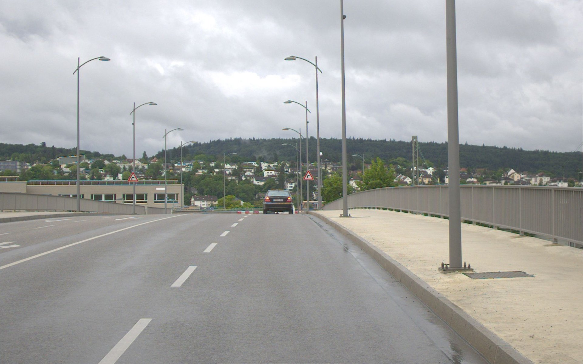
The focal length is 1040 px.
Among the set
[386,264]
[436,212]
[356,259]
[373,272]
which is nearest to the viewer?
[373,272]

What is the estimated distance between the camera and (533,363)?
688cm

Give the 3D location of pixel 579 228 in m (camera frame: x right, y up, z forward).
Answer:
(4.69, -0.81, 16.80)

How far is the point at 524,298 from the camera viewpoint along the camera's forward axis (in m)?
9.69

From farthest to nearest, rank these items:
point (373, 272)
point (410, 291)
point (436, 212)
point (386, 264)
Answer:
point (436, 212)
point (386, 264)
point (373, 272)
point (410, 291)

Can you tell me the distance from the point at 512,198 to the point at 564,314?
540 inches

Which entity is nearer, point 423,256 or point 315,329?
point 315,329

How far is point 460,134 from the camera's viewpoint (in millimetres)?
13700

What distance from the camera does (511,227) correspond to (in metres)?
21.8

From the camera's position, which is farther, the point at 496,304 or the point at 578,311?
the point at 496,304

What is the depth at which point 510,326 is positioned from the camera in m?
7.87

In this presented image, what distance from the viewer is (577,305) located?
8.92m

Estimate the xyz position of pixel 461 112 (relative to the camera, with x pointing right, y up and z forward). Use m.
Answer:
(2.27, 0.86, 13.72)

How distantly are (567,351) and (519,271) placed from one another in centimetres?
612

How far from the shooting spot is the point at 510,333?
24.9 ft

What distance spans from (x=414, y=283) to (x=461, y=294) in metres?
2.80

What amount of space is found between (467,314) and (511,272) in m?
2.82

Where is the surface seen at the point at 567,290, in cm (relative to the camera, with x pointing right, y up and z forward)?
(269, -108, 1006)

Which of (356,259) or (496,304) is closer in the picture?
(496,304)

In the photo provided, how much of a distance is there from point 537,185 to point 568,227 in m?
2.18

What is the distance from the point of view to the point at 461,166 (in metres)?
13.7

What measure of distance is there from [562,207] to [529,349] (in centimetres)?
1130

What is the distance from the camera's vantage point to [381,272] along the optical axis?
1488 cm
